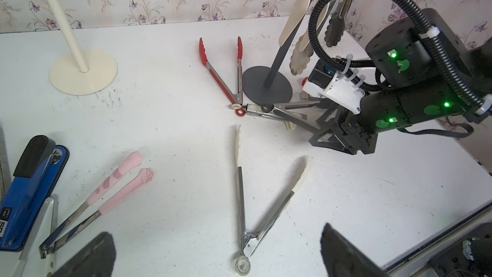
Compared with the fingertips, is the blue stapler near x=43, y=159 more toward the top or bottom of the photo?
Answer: top
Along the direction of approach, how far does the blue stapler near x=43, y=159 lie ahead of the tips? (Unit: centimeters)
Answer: 20.8
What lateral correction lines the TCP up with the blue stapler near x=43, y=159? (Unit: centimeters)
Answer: 27.4 to the left
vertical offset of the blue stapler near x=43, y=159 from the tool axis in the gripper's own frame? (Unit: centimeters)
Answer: 11.0 down
